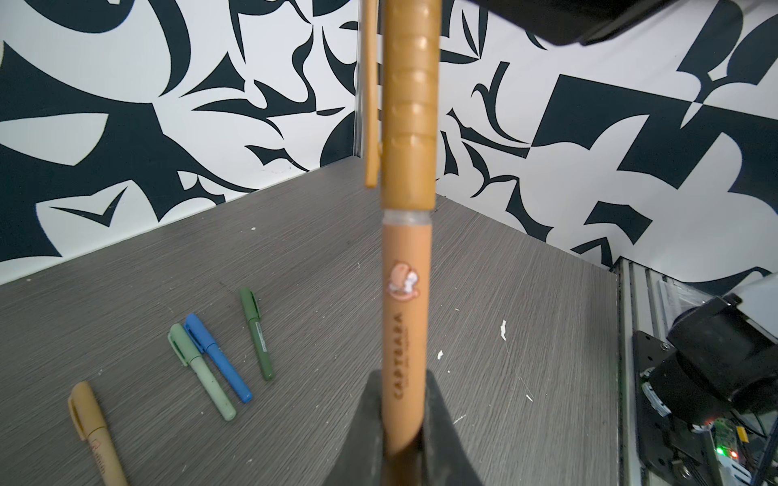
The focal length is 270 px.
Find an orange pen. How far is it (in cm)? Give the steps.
Location: (403, 311)
Edges: (383, 229), (431, 230)
Size in the image = √((431 − 383)² + (230 − 229)²) = 48 px
True size ≈ 1.1 cm
Depth = focal length × true size / size in the image = 270 × 1.1 / 48 = 6.2 cm
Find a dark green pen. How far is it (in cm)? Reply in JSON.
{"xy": [247, 296], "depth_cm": 37.4}
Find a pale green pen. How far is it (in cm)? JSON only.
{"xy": [184, 348], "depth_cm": 30.9}
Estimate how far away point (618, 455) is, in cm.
29.8
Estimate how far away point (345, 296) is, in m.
0.413
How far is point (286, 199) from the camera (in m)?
0.596
